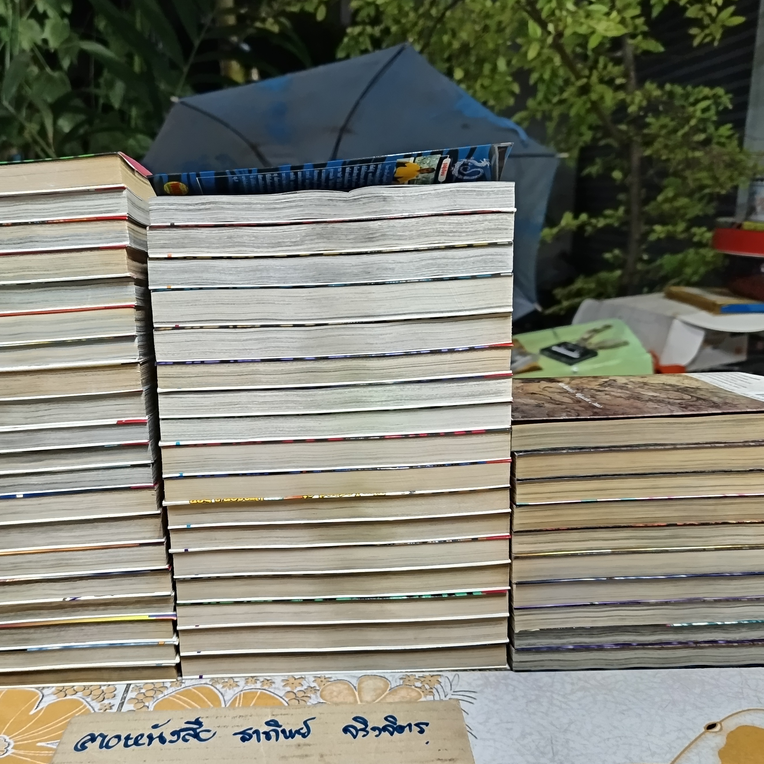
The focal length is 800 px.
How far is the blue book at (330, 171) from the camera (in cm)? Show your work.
Edge pixels: (152, 183), (504, 162)
Physical size ≈ 19.9 cm
Size in the image = √((504 − 152)² + (183 − 162)²) = 353 px
Distance from the camera = focal length × physical size ÷ size in the image = 800 × 19.9 ÷ 353 = 45.1 cm
